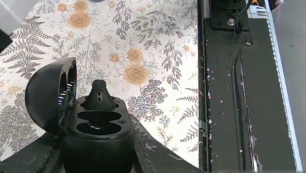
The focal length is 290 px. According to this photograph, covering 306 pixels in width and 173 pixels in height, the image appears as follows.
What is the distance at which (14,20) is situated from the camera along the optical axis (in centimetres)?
22.4

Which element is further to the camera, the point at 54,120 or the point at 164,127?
the point at 164,127

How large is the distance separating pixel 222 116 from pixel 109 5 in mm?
319

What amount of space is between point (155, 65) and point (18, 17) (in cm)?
32.5

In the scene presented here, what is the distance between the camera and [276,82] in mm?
527

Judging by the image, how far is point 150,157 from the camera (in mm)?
90

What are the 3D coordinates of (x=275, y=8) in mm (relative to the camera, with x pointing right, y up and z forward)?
(241, 157, 621)

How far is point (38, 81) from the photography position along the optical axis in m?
0.09

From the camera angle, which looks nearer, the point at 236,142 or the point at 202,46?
the point at 236,142

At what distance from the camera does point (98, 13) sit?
0.58m

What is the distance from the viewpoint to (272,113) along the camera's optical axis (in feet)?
1.63

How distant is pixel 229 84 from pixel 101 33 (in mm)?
255

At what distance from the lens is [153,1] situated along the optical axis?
0.61m

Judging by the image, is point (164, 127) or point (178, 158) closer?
point (178, 158)

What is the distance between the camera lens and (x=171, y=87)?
509 millimetres

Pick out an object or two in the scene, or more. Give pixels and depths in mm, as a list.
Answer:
- open black charging case (95, 144): 86 mm

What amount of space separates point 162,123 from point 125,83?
95 mm

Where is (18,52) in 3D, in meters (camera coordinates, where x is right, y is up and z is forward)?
(-0.257, 0.066, 0.518)
